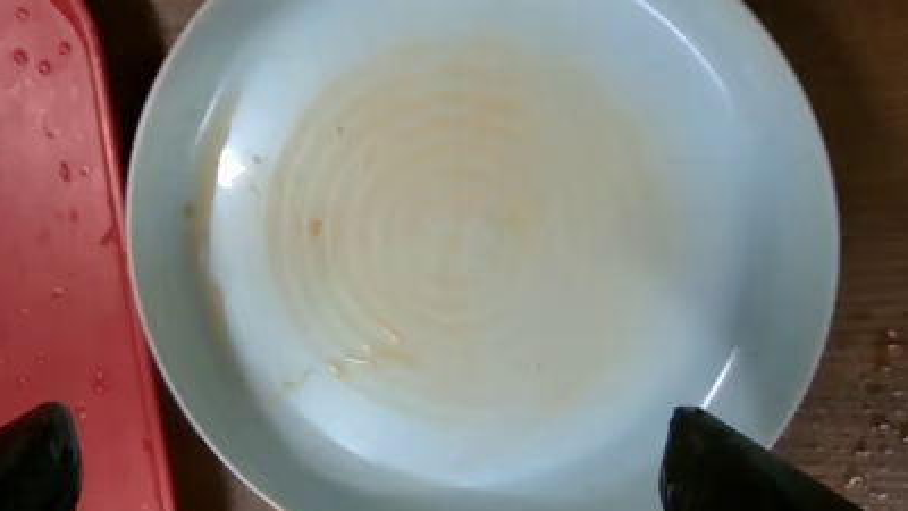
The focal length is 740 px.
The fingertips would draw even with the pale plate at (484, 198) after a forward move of 4.7 in.
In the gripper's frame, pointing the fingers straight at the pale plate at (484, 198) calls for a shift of 1.3 in to the right and 1.0 in down.
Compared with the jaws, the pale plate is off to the right.
